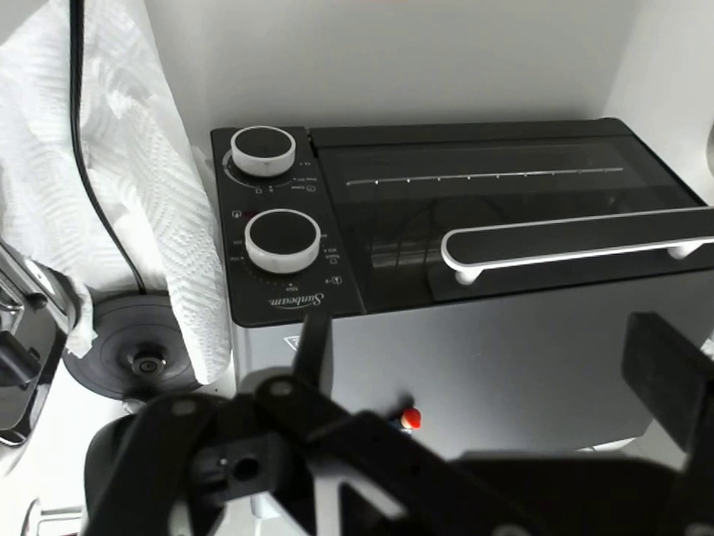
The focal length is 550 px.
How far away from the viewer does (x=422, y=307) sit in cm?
30.6

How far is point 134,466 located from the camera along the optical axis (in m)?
0.09

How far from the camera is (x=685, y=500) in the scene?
2.88 inches

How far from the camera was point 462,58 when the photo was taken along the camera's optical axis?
444 millimetres

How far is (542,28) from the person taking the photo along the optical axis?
442 mm

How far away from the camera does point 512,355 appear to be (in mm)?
359

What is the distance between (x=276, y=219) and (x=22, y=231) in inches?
8.34

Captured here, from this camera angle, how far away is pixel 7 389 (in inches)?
14.25

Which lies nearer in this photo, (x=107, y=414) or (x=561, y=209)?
(x=561, y=209)

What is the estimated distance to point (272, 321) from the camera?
285 mm

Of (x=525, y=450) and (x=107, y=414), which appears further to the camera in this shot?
(x=107, y=414)

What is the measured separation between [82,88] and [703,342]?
491 mm

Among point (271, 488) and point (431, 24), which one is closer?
point (271, 488)

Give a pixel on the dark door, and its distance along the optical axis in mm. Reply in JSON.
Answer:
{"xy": [506, 196], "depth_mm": 393}

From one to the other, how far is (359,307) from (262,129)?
0.16 meters

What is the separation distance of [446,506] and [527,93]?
46.7cm

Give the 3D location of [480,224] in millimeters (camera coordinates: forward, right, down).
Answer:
(367, 83, -29)

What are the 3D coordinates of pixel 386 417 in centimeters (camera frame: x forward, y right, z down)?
(36.8, 2.0, 10.1)
